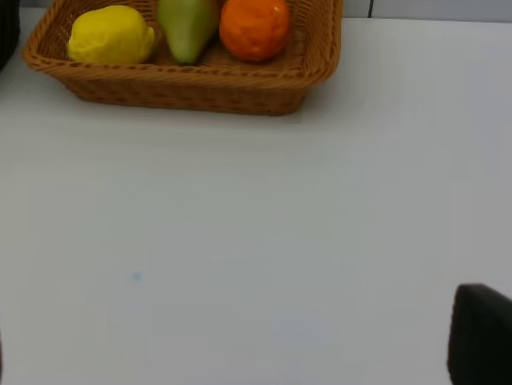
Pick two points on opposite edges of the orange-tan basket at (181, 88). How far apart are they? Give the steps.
Physical size: about 30.0 cm
Edge pixels: (31, 34), (340, 42)
Size in pixels = sqrt((340 - 31)^2 + (42 - 34)^2) = 309 px
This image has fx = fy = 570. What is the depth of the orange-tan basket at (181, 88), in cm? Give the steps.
Depth = focal length * physical size / size in pixels = 570 * 30.0 / 309 = 55.3 cm
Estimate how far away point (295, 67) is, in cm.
59.2
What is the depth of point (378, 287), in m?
0.425
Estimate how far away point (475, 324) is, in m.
0.108
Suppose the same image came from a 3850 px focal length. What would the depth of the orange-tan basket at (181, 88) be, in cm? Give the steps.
Depth = focal length * physical size / size in pixels = 3850 * 30.0 / 309 = 373.8 cm
